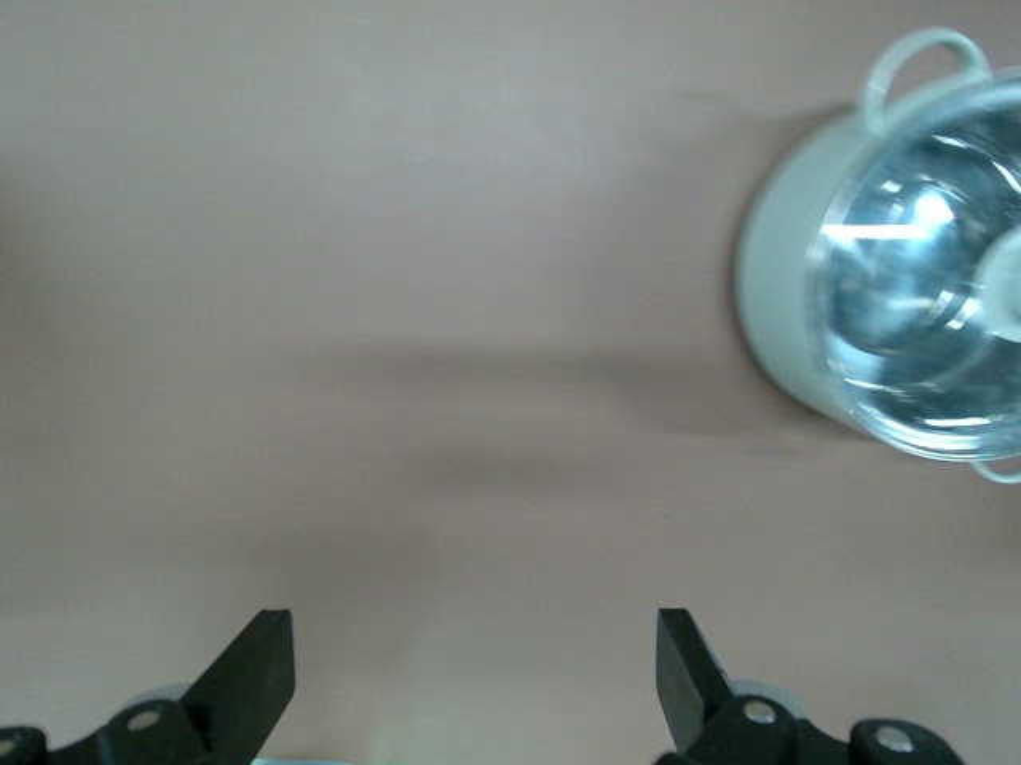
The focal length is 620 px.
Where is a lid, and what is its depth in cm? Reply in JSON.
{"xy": [916, 263], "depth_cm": 46.3}
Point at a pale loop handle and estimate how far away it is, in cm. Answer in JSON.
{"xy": [881, 118], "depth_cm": 39.2}
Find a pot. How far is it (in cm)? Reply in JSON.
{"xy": [878, 271], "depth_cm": 46.7}
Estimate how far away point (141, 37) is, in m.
0.448
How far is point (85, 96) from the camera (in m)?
0.457
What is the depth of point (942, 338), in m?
0.463
